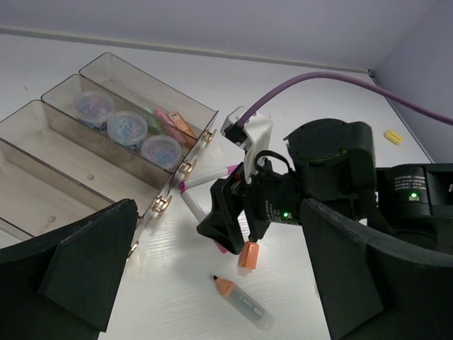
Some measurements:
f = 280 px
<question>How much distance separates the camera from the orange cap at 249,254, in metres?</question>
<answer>Roughly 0.420 metres.</answer>
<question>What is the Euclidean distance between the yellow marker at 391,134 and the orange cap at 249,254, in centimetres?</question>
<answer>Roughly 55.4 centimetres.</answer>
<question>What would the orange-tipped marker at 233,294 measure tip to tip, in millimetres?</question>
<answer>Roughly 105 millimetres.</answer>
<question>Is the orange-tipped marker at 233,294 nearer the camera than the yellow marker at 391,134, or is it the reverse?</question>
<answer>The orange-tipped marker.</answer>
